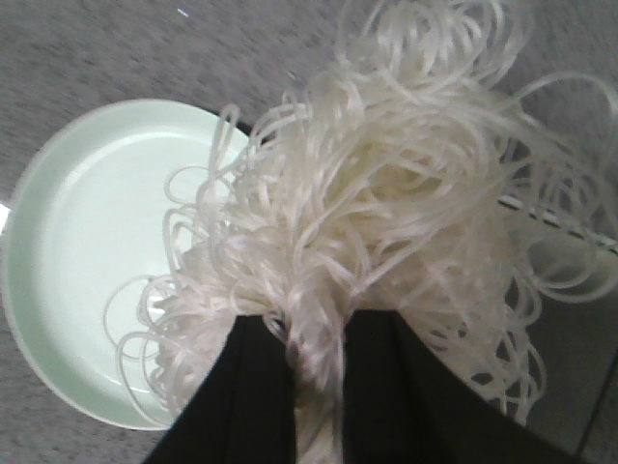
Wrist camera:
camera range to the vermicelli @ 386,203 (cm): 12.5
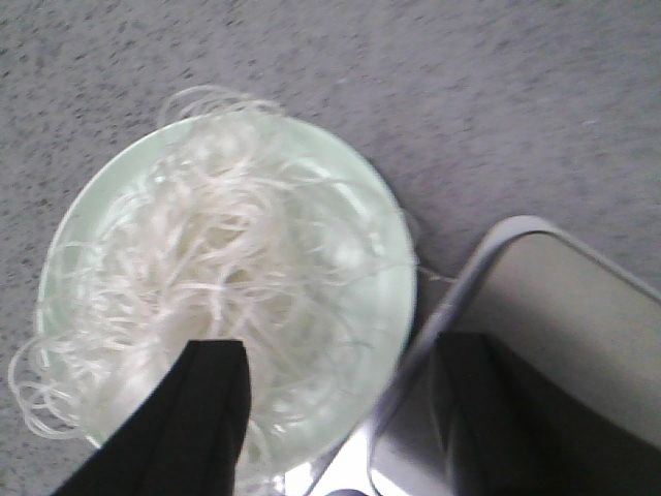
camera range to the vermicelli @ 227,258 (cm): 21.2
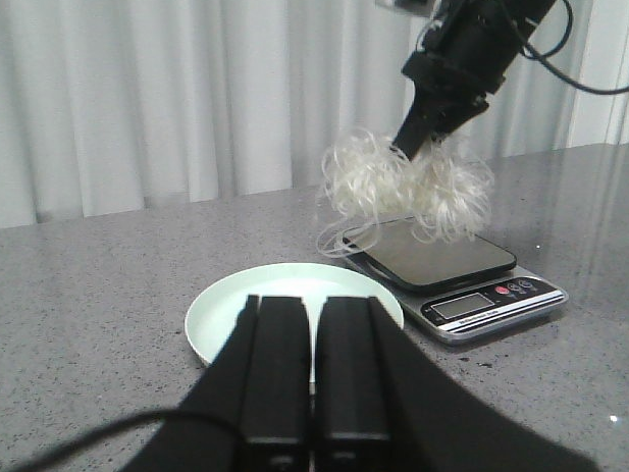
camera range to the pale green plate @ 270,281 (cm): 50.5
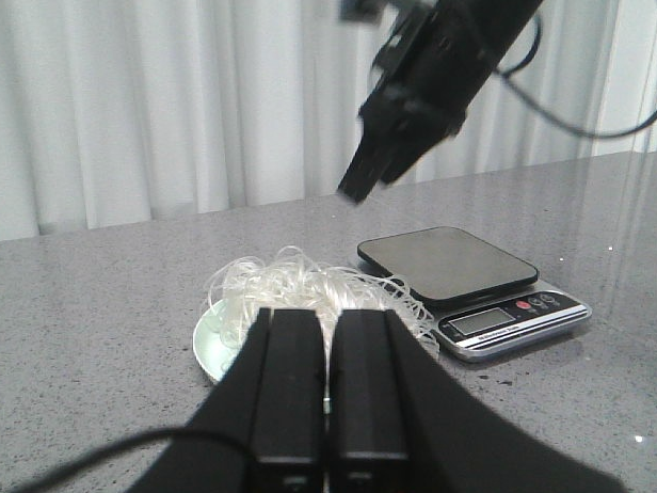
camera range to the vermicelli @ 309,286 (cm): 42.2
